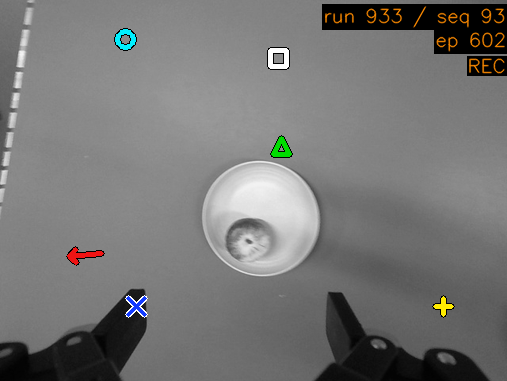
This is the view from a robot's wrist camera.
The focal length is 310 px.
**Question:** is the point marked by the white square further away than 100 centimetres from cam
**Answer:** no

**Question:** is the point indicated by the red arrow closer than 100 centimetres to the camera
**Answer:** yes

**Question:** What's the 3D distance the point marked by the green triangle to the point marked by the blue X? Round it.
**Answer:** 42 centimetres

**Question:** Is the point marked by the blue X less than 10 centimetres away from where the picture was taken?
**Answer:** no

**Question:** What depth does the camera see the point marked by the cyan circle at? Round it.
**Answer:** 55 centimetres

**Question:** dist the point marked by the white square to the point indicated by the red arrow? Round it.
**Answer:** 56 centimetres

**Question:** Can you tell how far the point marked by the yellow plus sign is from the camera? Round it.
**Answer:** 51 centimetres

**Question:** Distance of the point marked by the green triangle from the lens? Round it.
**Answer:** 53 centimetres

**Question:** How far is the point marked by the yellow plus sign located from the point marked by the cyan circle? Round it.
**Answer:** 73 centimetres

